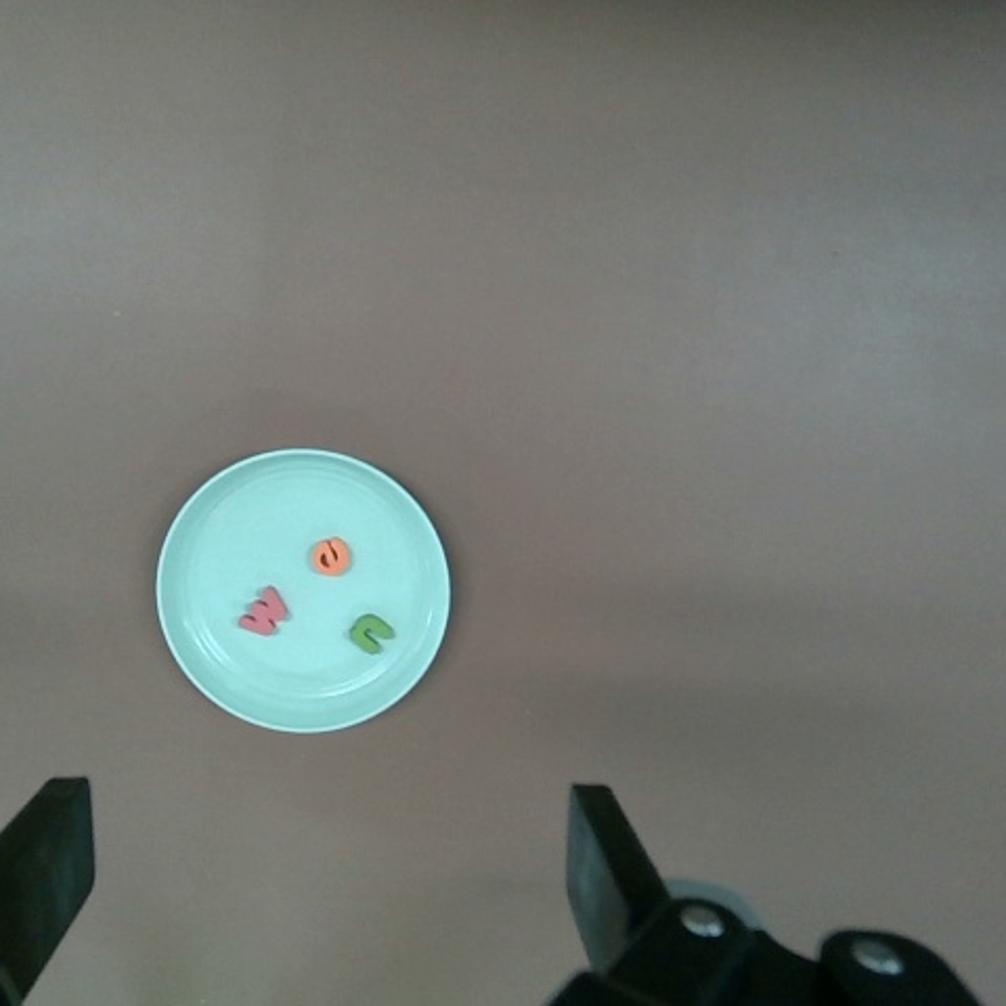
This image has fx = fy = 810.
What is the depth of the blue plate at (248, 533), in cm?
55.1
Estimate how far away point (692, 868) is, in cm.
59.9
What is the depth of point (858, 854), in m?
0.594
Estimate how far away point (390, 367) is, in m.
0.544
